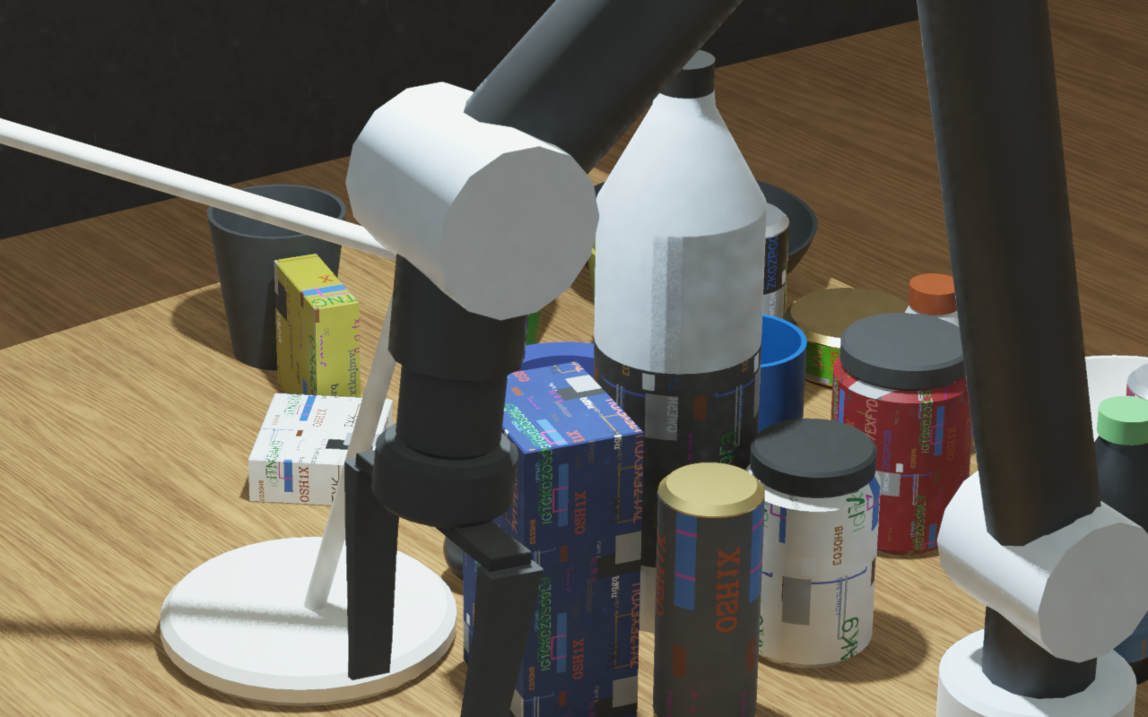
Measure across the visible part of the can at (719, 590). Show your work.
Real span ≈ 5.2 cm
Edge pixels: (656, 589), (761, 591)
Span in the image = √((761 - 656)² + (591 - 589)²) = 105 px
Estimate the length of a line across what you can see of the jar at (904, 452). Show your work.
Real span ≈ 13.5 cm
Edge pixels: (887, 314), (918, 553)
Span in the image = √((918 - 887)² + (553 - 314)²) = 241 px
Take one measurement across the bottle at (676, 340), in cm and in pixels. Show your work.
Real span ≈ 8.7 cm
Edge pixels: (594, 339), (761, 343)
Span in the image = √((761 - 594)² + (343 - 339)²) = 167 px
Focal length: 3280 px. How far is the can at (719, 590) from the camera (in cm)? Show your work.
Depth = focal length × real span / span in the image = 3280 × 5.2 / 105 = 162.4 cm
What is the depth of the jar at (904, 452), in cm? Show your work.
Depth = focal length × real span / span in the image = 3280 × 13.5 / 241 = 183.7 cm
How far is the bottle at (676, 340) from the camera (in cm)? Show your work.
Depth = focal length × real span / span in the image = 3280 × 8.7 / 167 = 170.9 cm
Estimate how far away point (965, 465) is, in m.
1.83
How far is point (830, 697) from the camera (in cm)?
169.6
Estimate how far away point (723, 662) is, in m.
1.64
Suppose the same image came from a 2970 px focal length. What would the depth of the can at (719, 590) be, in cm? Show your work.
Depth = focal length × real span / span in the image = 2970 × 5.2 / 105 = 147.1 cm
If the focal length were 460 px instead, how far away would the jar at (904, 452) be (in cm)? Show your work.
Depth = focal length × real span / span in the image = 460 × 13.5 / 241 = 25.8 cm
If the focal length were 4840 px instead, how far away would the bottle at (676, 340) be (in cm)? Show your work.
Depth = focal length × real span / span in the image = 4840 × 8.7 / 167 = 252.1 cm
